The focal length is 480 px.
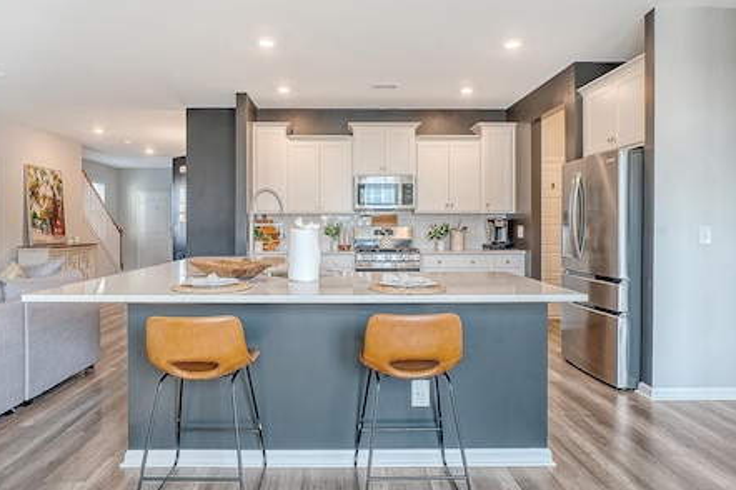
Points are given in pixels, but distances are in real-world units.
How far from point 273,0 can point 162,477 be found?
2.78m

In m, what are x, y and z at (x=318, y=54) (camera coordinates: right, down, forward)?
(-0.42, -1.61, 3.99)

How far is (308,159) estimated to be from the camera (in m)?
5.62

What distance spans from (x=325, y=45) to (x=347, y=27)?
1.29ft

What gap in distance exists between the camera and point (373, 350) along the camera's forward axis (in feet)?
6.73

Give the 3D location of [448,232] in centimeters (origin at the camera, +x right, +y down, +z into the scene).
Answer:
(99, -16, 600)

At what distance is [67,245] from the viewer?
23.5 ft

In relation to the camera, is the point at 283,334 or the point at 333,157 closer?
the point at 283,334

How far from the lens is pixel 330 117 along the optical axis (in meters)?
5.85

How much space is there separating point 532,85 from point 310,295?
3962mm

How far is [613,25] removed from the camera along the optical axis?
11.7 ft

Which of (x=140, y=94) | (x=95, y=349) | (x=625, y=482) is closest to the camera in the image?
(x=625, y=482)

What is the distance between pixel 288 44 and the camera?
3.77m

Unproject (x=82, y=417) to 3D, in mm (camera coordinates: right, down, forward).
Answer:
(-1815, 1089, 3028)

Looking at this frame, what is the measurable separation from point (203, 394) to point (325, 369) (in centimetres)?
64

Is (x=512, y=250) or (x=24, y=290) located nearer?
(x=24, y=290)

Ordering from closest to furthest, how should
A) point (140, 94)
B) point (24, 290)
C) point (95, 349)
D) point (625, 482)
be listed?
point (625, 482)
point (24, 290)
point (95, 349)
point (140, 94)

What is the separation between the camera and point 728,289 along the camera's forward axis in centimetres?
342

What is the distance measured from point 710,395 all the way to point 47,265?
504 centimetres

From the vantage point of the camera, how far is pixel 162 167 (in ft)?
38.2

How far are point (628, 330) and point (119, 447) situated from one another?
343 centimetres

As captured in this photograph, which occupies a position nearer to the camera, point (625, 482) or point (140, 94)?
point (625, 482)

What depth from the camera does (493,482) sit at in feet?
7.67
